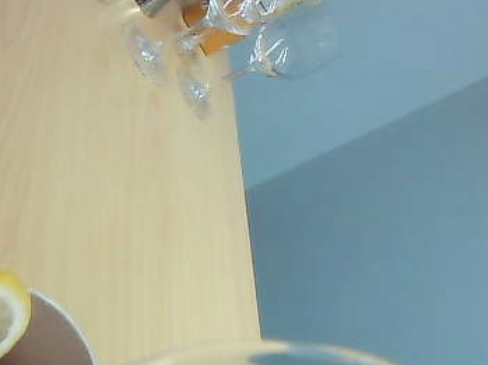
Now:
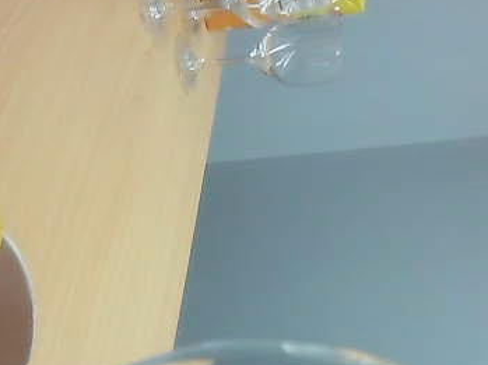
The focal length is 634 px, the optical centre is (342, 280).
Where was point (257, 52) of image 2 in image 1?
[254, 58]
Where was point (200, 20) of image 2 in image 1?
[195, 48]
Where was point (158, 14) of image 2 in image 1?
[152, 56]
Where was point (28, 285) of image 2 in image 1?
[79, 335]
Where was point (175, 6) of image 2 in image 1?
[165, 43]
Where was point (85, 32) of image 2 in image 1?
[86, 95]
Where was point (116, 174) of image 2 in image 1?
[156, 215]
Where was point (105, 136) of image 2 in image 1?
[135, 184]
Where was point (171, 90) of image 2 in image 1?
[186, 122]
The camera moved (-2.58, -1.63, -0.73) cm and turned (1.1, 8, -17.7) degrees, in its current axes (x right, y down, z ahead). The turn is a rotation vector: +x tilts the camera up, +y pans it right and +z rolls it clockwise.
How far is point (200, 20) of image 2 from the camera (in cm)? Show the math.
Same point in image 1: (195, 48)
Lens distortion: small
Corrected for the turn = (195, 48) rotated by (-1.1, -8, 17.7) degrees = (180, 5)
Shift in x = 180 - 200 = -20 px
Pixels from centre = 180 - 342 = -162 px
Depth = (focal length * move right - pixels from centre * move ahead) / shift = (634 * (-2.58) - (-162) * (-0.73)) / (-20) = (-1635.72 - 118.26) / (-20) = -1753.98 / (-20) = 87.7 cm
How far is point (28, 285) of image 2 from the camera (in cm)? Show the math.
Same point in image 1: (79, 335)
Lens distortion: small
Corrected for the turn = (79, 335) rotated by (-1.1, -8, 17.7) degrees = (-37, 249)
Shift in x = -37 - 28 = -65 px
Pixels from centre = -37 - 342 = -379 px
Depth = (focal length * move right - pixels from centre * move ahead) / shift = (634 * (-2.58) - (-379) * (-0.73)) / (-65) = (-1635.72 - 276.67) / (-65) = -1912.39 / (-65) = 29.4 cm
